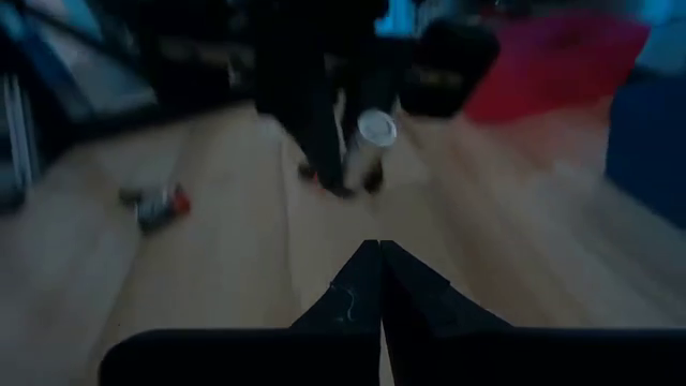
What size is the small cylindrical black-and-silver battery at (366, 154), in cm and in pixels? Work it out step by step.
Actual span ≈ 3.6 cm
Edge pixels: (354, 189), (383, 112)
Apparent span = √((383 − 354)² + (189 − 112)²) = 82 px
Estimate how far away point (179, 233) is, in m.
0.315
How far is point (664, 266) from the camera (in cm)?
20.6
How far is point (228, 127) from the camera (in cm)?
49.1
